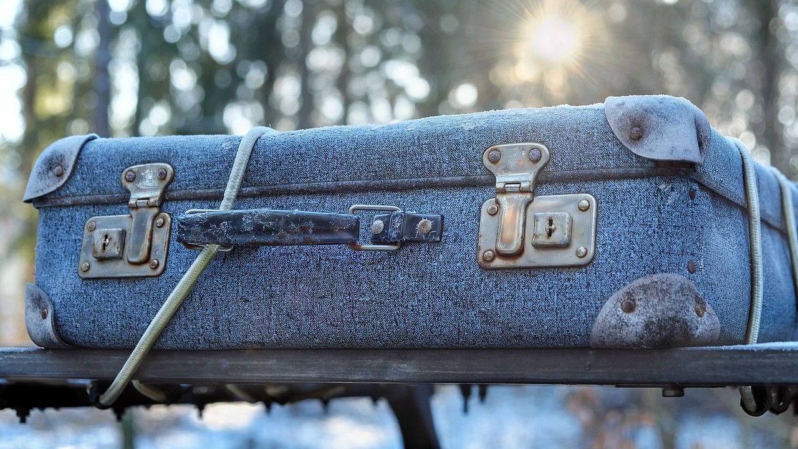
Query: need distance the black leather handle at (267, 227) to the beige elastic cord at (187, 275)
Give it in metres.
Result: I'd say 0.093 m.
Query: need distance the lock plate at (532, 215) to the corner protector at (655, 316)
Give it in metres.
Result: I'd say 0.098 m.
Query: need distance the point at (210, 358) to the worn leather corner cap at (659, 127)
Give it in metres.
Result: I'd say 0.340 m.
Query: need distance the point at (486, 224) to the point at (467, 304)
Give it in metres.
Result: I'd say 0.052 m.
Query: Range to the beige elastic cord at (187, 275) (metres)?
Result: Depth: 0.804 m.
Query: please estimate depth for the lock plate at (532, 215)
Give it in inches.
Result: Roughly 28.9 in.
